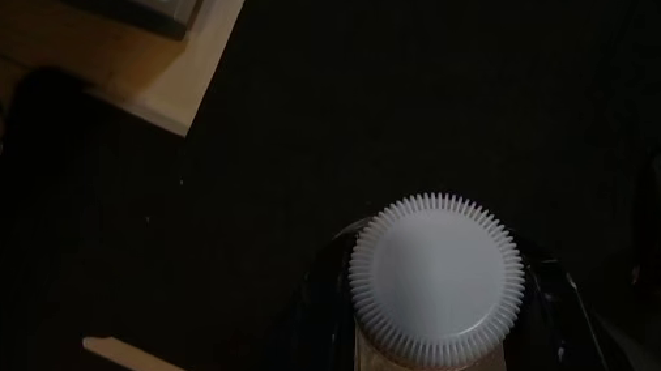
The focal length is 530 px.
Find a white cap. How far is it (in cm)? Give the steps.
Position in the image: (436, 276)
Endpoints: (428, 195), (445, 368)
Size in pixels = √((445 − 428)² + (368 − 195)²) = 174 px
Physical size ≈ 2.8 cm
Depth = focal length × physical size ÷ size in pixels = 530 × 2.8 ÷ 174 = 8.5 cm
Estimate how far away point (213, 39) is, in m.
0.599
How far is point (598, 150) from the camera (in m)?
0.599
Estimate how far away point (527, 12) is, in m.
0.603
